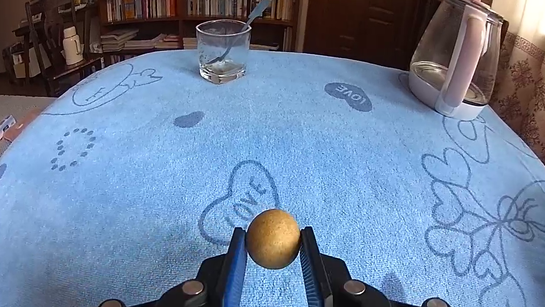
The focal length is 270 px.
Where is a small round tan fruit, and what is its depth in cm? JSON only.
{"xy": [272, 247], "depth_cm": 11.0}
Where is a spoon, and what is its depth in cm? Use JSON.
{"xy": [260, 10], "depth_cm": 29.5}
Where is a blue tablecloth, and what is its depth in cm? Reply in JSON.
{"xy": [142, 191], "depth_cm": 19.9}
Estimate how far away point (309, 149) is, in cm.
25.7
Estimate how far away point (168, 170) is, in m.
0.220
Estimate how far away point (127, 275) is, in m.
0.148
